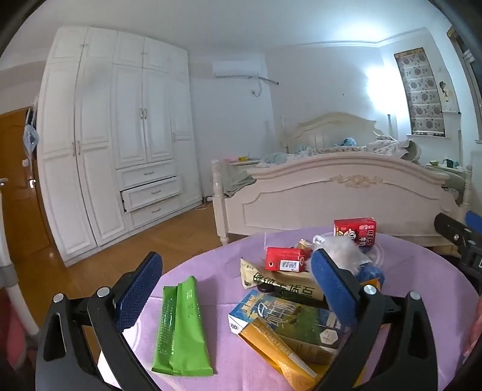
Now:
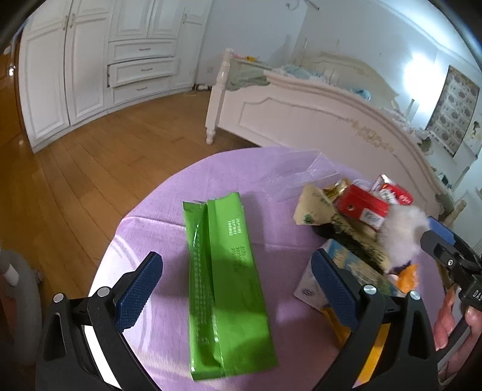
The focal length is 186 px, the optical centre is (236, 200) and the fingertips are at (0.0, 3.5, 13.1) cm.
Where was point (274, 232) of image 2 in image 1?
[225, 297]
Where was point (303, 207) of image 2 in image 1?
[242, 276]
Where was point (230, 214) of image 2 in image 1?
[188, 288]
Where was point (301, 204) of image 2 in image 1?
[241, 274]
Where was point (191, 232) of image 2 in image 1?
[165, 300]
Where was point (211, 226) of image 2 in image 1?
[178, 296]
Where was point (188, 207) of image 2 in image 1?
[166, 288]
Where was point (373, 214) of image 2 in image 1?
[289, 262]
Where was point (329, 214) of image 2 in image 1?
[252, 274]
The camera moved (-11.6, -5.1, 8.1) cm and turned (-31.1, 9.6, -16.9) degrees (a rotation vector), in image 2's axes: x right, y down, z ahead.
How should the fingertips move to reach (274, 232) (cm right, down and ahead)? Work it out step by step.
In image 1: (225, 297)
Lens distortion: noticeable, but triangulation still works here
Corrected for the turn = (225, 297) rotated by (31.1, -9.6, 16.9) degrees = (184, 180)
Disparity in x = 184 - 274 = -90 px
Pixels from centre = 184 - 236 = -52 px
Depth = (focal length × move right - pixels from centre × move ahead) / disparity = (186 × (-11.6) - (-52) × 8.1) / (-90) = (-2157.6 - (-421.2)) / (-90) = -1736.4 / (-90) = 19.3 cm
Right of the camera = (x - centre x) × depth / focal length = (274 - 236) × 19.3 / 186 = 3.9 cm
Down from the camera = (y - centre y) × depth / focal length = (232 - 200) × 19.3 / 186 = 3.3 cm
Offset = (right, down, depth) - fingertips = (3.9, 3.3, 19.3) - (0.0, 3.5, 13.1) = (3.9, -0.2, 6.2) cm
Between the fingers? no
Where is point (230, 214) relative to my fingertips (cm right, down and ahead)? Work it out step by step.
In image 1: (188, 288)
Lens distortion: too large to triangulate
Estimated depth ≈ 15.2 cm
Right of the camera = (x - centre x) × depth / focal length = (230 - 236) × 15.2 / 186 = -0.5 cm
Down from the camera = (y - centre y) × depth / focal length = (214 - 200) × 15.2 / 186 = 1.1 cm
Offset = (right, down, depth) - fingertips = (-0.5, 1.1, 15.2) - (0.0, 3.5, 13.1) = (-0.5, -2.4, 2.1) cm
Between the fingers? no
